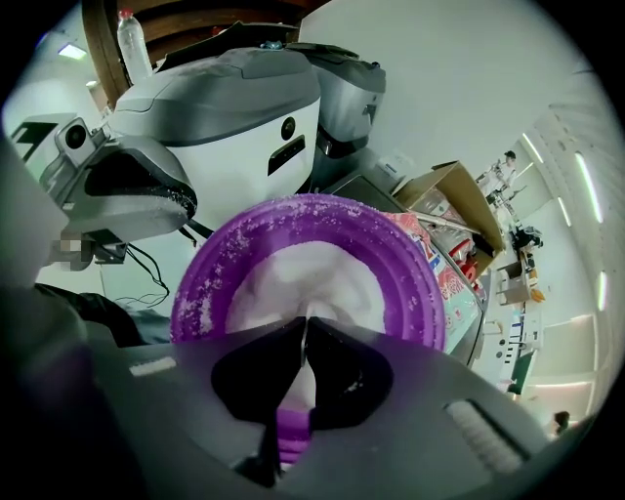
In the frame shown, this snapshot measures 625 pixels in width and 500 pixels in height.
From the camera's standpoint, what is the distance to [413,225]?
1.016ft

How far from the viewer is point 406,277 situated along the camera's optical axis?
0.10m

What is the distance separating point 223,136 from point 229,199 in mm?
142

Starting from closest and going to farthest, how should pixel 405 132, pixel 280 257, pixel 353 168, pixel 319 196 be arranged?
pixel 319 196
pixel 280 257
pixel 405 132
pixel 353 168

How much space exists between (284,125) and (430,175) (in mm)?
711

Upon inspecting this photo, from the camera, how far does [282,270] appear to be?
0.14 metres

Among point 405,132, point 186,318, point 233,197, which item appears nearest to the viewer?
point 186,318

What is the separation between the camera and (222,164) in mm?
222

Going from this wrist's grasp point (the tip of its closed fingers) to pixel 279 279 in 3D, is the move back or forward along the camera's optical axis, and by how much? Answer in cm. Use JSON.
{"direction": "forward", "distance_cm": 3.1}

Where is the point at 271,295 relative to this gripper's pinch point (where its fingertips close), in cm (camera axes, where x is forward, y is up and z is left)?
(2.5, 0.7, 2.8)

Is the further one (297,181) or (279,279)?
(297,181)

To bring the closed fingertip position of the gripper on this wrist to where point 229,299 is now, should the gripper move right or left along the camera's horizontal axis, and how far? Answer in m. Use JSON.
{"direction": "left", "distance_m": 0.061}

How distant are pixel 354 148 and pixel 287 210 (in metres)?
0.96

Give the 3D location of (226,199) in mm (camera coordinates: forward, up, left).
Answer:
(292, 101, 184)

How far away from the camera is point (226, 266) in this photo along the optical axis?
9.4 centimetres

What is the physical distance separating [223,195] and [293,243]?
9.49 inches

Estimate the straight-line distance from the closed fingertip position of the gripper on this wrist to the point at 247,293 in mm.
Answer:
55

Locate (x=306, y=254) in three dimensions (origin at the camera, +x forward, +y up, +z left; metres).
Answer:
(0.145, -0.008, 0.004)

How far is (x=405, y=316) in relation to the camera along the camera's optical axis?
0.10 m

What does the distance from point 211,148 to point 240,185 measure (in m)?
0.10

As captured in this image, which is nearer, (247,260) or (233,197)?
(247,260)

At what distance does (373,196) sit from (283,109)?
0.28m

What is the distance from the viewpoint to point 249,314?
12.0 centimetres

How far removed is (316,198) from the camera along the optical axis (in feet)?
0.31

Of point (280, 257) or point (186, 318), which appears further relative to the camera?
point (280, 257)

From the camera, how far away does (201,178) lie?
22.4 cm

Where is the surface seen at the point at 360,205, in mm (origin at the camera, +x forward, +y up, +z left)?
(95, 27, -34)
